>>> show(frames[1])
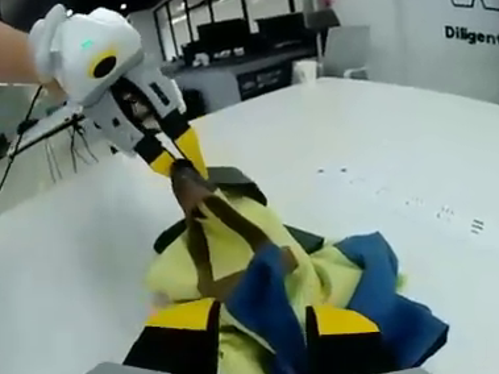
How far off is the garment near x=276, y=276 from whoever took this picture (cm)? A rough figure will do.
About 14 centimeters.
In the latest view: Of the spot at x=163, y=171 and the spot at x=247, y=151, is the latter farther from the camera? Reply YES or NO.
YES.
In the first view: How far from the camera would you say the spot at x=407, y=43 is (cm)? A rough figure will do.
About 195 centimeters.
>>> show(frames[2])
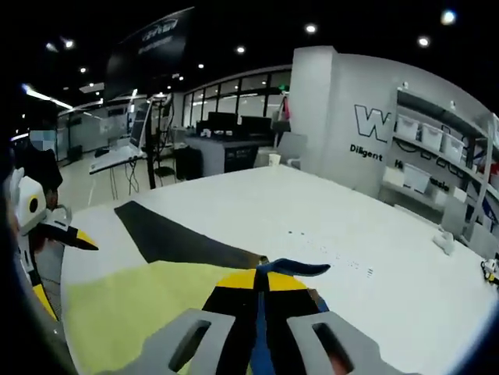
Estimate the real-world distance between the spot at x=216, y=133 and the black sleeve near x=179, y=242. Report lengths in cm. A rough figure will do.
About 270 centimeters.
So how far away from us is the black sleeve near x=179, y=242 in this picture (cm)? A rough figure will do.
About 33 centimeters.
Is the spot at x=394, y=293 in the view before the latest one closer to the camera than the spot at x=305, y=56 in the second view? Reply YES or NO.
YES.
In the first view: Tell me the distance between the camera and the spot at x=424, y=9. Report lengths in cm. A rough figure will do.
About 166 centimeters.
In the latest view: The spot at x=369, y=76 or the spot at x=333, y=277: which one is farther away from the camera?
The spot at x=369, y=76.
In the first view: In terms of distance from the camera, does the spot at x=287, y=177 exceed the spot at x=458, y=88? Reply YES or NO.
NO.
